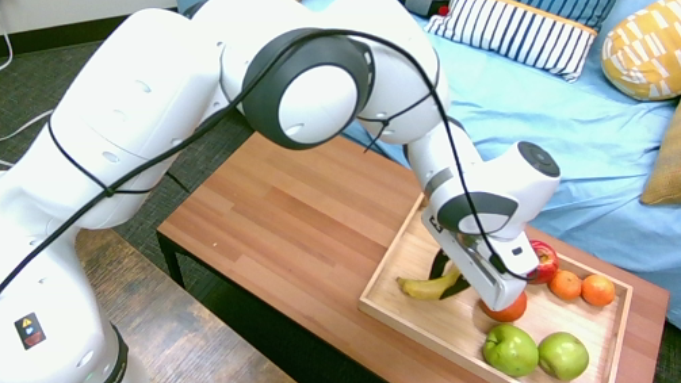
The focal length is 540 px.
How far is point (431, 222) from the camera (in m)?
0.95
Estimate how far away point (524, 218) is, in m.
0.77
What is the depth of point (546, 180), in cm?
72.8
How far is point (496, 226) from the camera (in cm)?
74.8
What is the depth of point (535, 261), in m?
0.81
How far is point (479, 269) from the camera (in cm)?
86.2
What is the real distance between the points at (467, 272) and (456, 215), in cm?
20.6
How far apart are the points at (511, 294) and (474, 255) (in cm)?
8.0
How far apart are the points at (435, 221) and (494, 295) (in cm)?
15.3
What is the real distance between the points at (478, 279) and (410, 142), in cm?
39.7
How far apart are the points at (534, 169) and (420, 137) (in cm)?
24.2
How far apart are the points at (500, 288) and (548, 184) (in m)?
0.19
